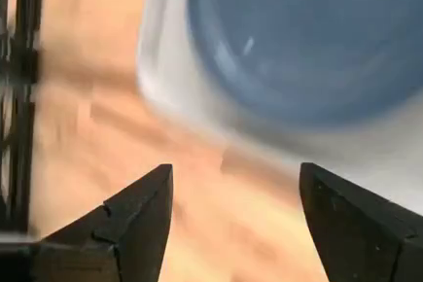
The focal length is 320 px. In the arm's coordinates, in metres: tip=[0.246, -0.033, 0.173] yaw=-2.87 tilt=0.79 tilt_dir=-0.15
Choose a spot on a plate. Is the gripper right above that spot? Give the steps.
Plate: at (340, 24)
Where the gripper would land: (382, 135)
Offset right in the image ≈ -0.033 m
Offset up in the image ≈ 0.089 m
Image right, in the arm's axes = (cos(yaw), sin(yaw)) = (cos(-2.87), sin(-2.87)) = (-0.963, -0.268)
Image up, in the arm's axes = (-sin(yaw), cos(yaw)) = (0.268, -0.963)
Move = offset right · image right + offset up · image up = -0.033 · (-0.963, -0.268) + 0.089 · (0.268, -0.963) = (0.056, -0.077) m
Target = tip + move = (0.246, -0.033) + (0.056, -0.077) = (0.302, -0.110) m
Distance to move = √(0.056² + (-0.077)²) = 0.095 m
Lined up (within 0.02 m)? 0.095 ≥ 0.02, so no
